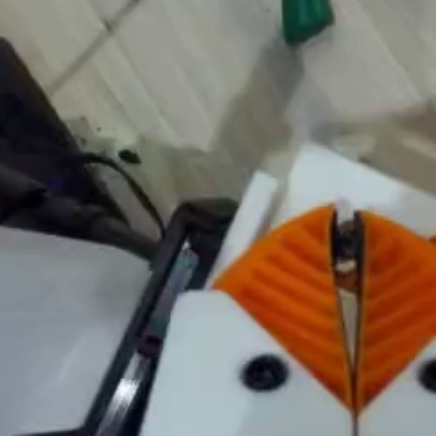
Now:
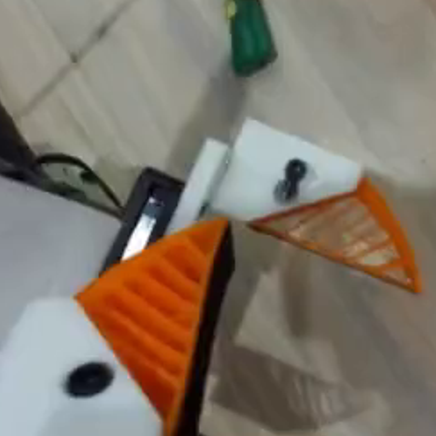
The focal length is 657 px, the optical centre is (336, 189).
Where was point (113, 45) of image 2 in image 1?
[151, 11]
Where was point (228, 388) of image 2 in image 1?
hidden
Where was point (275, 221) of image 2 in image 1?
moved
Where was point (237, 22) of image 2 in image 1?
out of view
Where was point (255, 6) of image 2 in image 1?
out of view
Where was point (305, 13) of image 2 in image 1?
out of view
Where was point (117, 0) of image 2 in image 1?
out of view
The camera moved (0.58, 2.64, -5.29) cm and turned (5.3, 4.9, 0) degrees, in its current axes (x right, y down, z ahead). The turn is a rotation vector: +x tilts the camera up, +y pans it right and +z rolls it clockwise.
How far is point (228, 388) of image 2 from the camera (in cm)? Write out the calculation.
Match in image 1: hidden, so can't triangulate
Depth ≈ 45.2 cm
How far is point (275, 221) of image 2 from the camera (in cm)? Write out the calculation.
Match in image 1: it moved, so can't triangulate
Depth ≈ 27.4 cm
